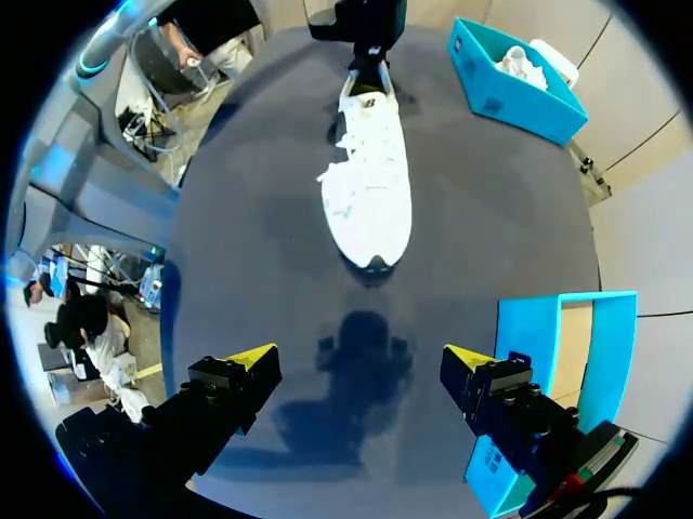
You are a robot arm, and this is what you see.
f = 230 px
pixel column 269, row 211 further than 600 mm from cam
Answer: No.
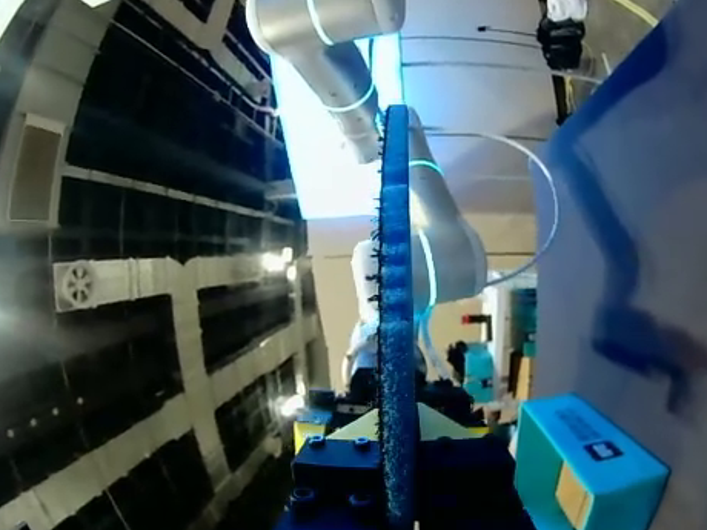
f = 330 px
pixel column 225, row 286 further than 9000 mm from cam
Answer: No.
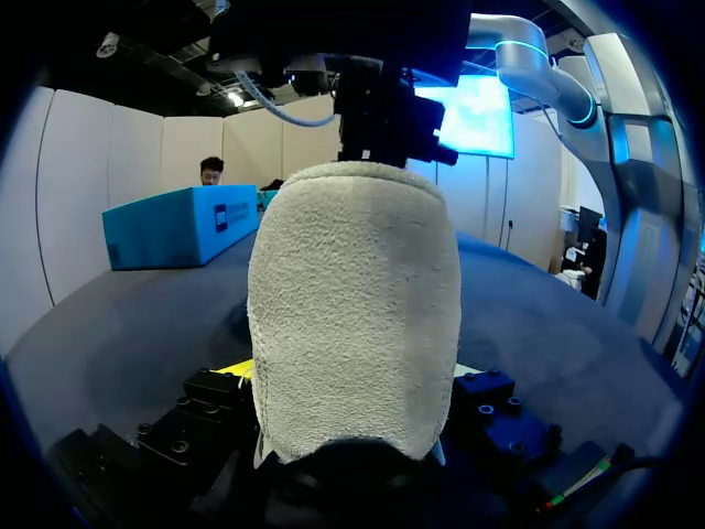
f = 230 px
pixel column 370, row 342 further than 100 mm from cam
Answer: No.
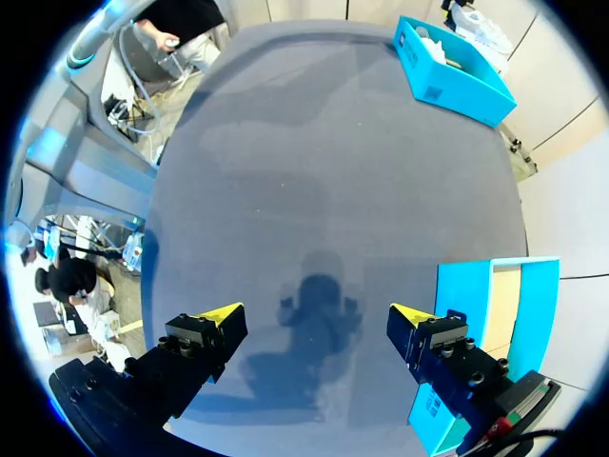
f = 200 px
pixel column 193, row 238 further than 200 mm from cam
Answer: Yes.
